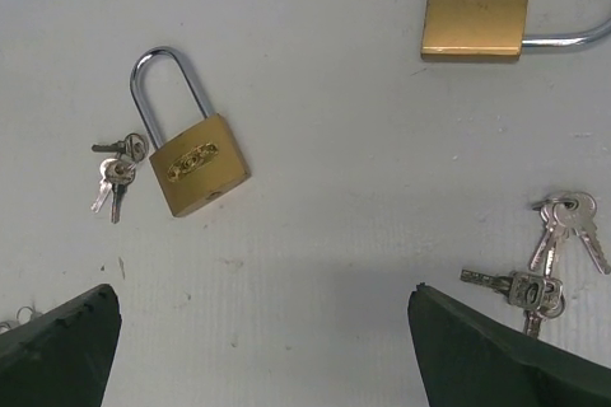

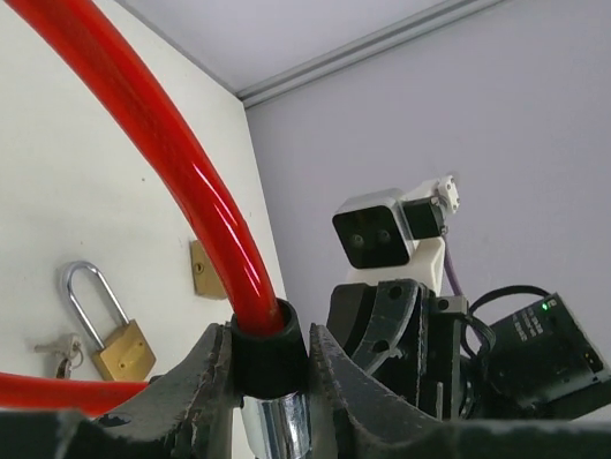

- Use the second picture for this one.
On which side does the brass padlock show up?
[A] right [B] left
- B
